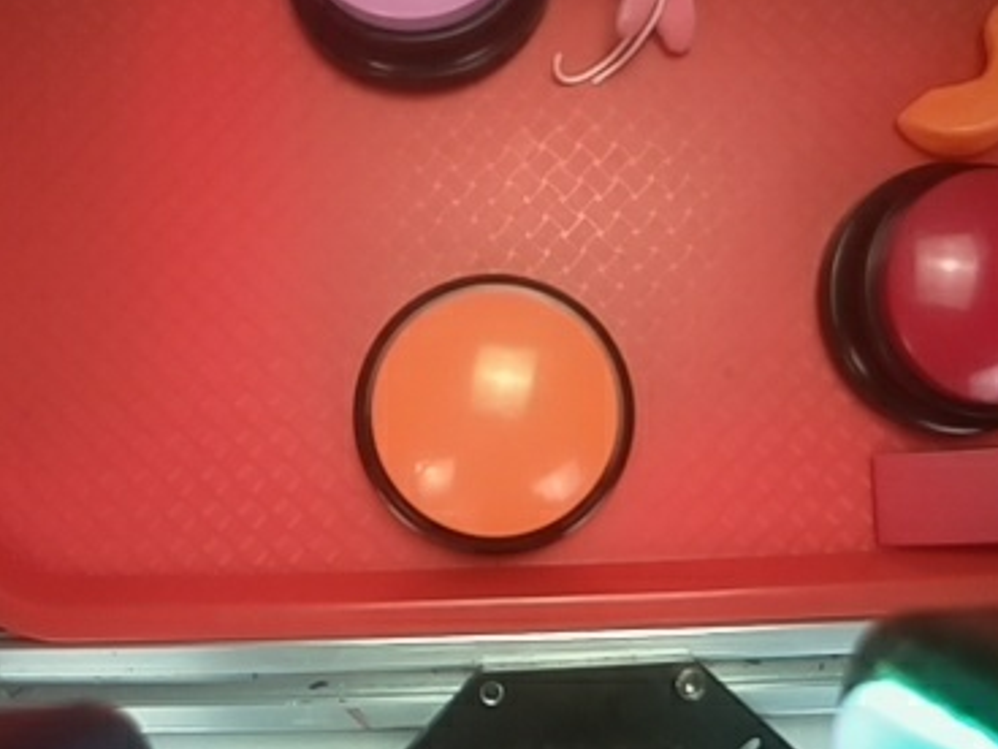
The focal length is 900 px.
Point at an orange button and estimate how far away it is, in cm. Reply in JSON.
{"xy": [494, 413], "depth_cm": 25.6}
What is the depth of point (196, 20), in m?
0.293
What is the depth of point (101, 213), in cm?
29.0
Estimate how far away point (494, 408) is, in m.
0.256
